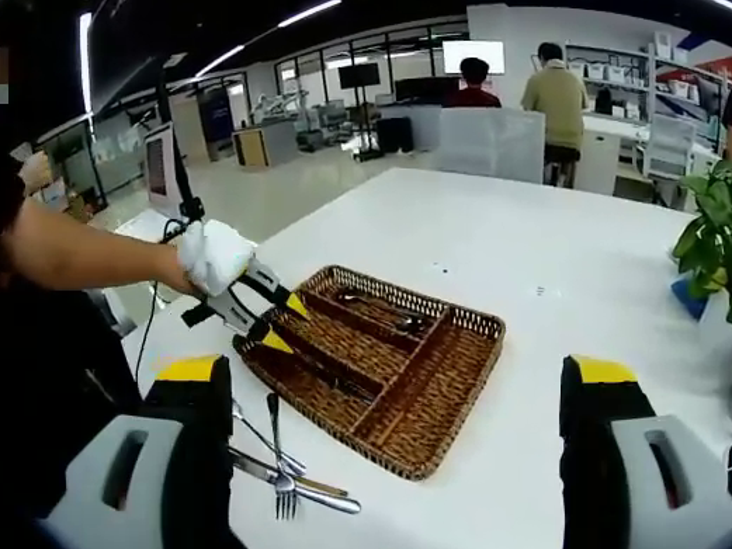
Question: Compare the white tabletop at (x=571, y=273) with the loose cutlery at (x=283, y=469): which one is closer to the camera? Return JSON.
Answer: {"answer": "loose cutlery"}

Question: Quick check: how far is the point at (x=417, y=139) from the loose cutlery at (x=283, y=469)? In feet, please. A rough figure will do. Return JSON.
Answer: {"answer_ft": 15}

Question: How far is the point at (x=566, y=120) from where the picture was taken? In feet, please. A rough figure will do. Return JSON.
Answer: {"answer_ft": 5}

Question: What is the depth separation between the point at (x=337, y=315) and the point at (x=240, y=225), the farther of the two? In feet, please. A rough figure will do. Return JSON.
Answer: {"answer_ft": 8}

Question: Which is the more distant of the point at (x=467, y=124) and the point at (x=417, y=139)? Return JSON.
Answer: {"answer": "point at (x=417, y=139)"}

